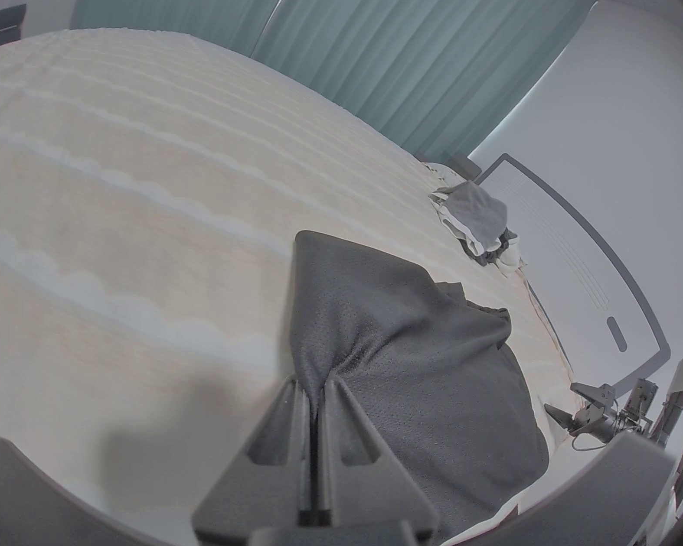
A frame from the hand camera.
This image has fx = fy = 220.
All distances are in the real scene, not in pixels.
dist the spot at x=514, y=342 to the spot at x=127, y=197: 22 in.
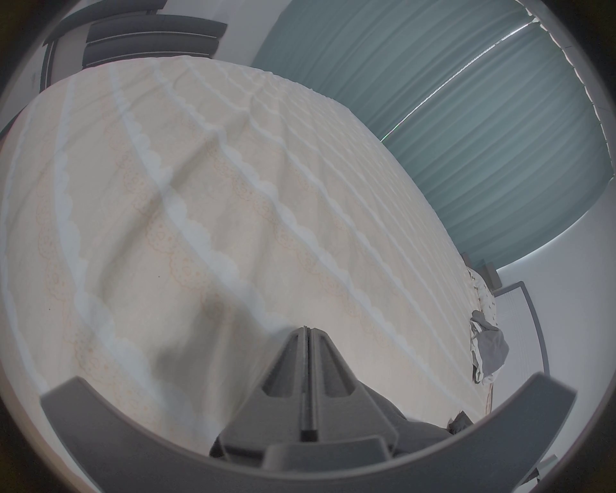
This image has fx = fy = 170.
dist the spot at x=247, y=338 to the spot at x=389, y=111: 63 in.
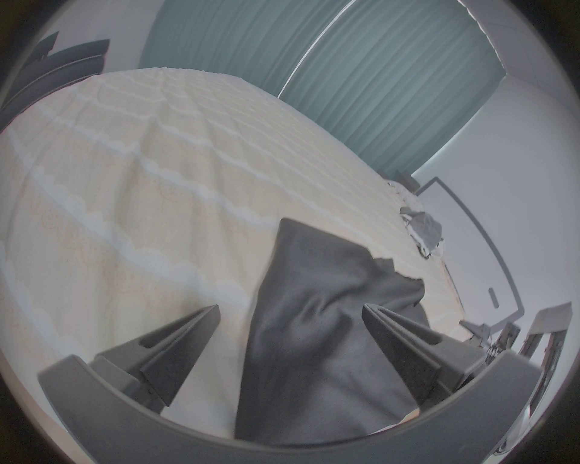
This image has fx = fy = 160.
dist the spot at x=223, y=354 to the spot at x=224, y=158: 8 in.
